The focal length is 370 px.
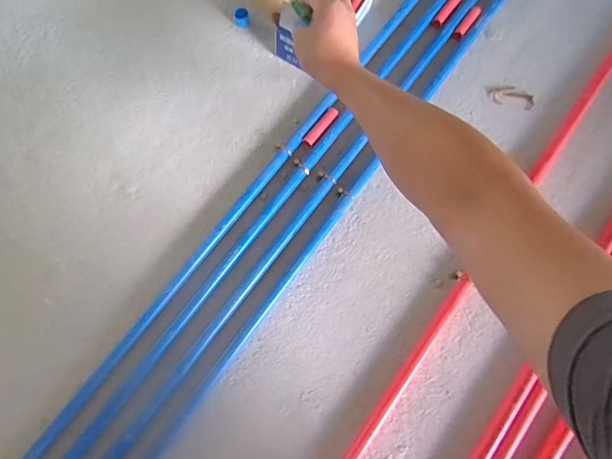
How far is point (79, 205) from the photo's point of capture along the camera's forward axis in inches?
22.62

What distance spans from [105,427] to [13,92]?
595mm

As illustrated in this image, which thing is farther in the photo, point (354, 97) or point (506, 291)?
point (354, 97)

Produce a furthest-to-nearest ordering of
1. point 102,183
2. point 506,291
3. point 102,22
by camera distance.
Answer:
point 102,22 > point 102,183 > point 506,291

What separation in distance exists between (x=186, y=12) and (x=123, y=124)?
10.12 inches

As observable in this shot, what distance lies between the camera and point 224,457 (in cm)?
49.5

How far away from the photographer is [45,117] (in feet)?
1.998

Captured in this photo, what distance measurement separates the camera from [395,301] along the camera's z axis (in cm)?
58.0

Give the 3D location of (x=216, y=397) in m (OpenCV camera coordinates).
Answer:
(-0.130, 0.241, 0.516)

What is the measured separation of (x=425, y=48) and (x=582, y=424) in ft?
2.109

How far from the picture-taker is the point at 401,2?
0.712 metres

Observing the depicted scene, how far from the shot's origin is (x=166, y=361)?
513 mm

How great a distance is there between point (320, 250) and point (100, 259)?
1.147 ft

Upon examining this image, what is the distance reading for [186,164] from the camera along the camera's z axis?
0.608 metres

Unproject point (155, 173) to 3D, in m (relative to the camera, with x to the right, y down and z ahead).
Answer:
(-0.256, -0.095, 0.600)

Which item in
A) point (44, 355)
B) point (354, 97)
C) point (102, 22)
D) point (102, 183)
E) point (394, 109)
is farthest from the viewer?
point (102, 22)

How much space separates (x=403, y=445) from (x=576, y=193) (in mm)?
472

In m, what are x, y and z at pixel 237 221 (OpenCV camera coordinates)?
(-0.112, -0.012, 0.583)

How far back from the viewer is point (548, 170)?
2.185 feet

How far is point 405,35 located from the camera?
0.698m

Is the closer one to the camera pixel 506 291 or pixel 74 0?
pixel 506 291

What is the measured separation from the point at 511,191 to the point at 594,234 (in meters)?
0.433

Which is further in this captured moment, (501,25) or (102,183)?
(501,25)
